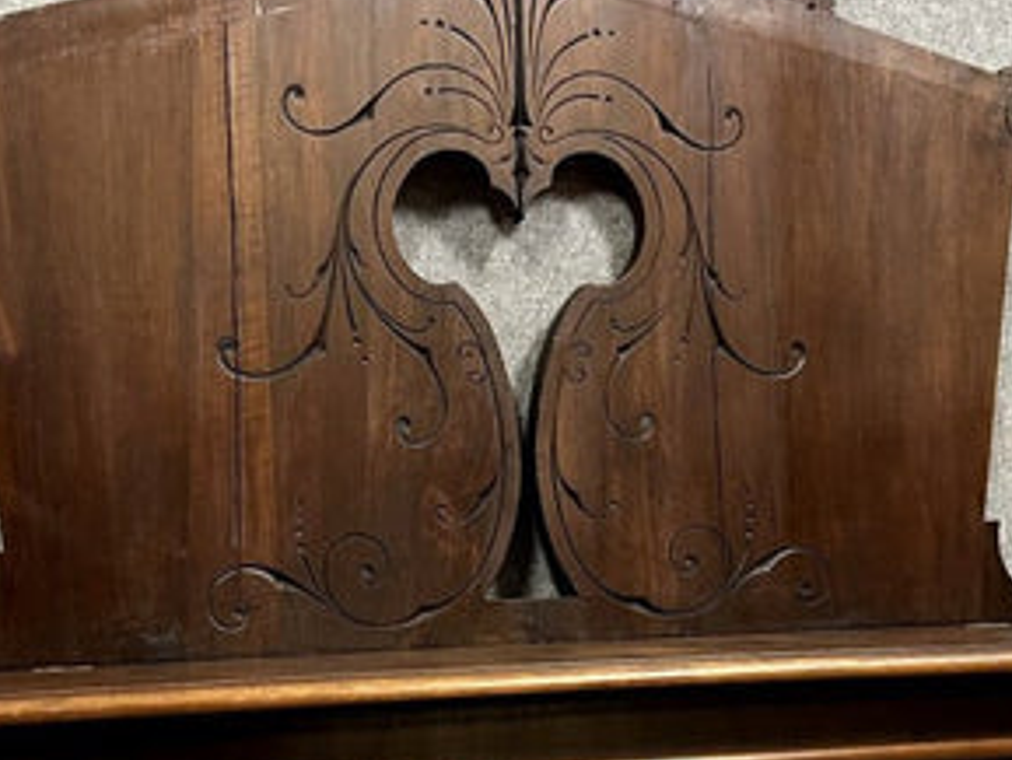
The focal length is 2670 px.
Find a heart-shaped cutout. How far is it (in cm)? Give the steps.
Position in the image: (516, 246)
Edges: (393, 225), (628, 264)
Size in the image = √((628 − 393)² + (264 − 225)²) = 238 px
True size ≈ 22.0 cm
Distance from the camera = focal length × true size ÷ size in the image = 2670 × 22.0 ÷ 238 = 246.8 cm
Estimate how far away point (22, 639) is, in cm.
227.3
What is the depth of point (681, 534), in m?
2.446
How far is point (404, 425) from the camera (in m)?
2.371
